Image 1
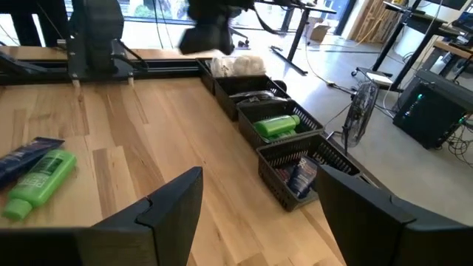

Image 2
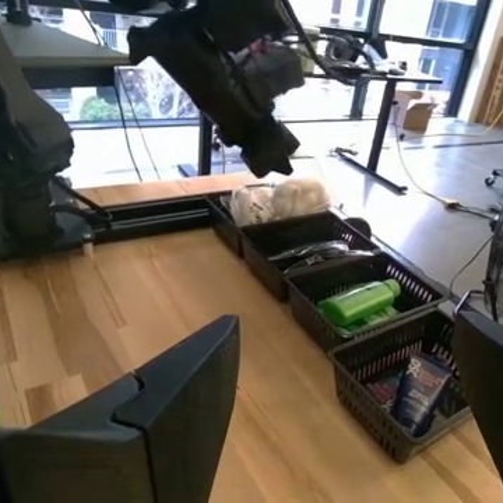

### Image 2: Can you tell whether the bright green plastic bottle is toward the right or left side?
right

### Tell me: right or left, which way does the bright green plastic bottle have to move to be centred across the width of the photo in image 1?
right

